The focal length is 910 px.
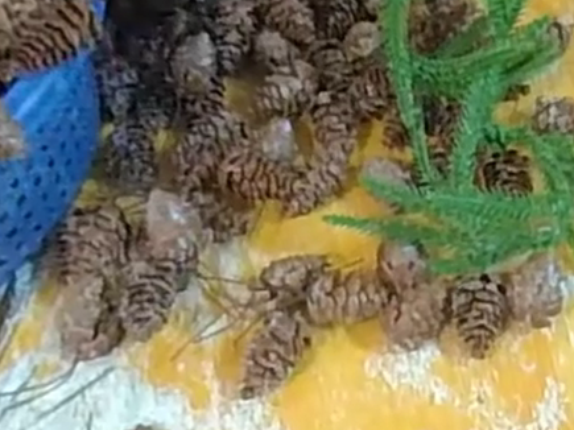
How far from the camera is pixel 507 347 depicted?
1.230 ft

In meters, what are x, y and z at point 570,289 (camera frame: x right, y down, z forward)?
(0.123, 0.033, 0.382)

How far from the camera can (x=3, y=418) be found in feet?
1.333

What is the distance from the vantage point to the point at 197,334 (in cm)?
41.1

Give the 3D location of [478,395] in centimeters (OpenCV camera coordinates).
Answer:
(7.8, 7.3, 36.5)

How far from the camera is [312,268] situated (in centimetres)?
40.1

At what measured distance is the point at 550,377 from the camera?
14.27 inches

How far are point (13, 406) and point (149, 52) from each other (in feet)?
0.626

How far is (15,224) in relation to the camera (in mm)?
413

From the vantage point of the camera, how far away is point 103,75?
1.608 feet

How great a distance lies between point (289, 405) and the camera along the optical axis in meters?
0.382

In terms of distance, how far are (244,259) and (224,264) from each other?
10mm

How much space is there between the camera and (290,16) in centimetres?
46.6

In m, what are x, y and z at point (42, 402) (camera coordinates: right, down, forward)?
(-0.097, 0.077, 0.407)
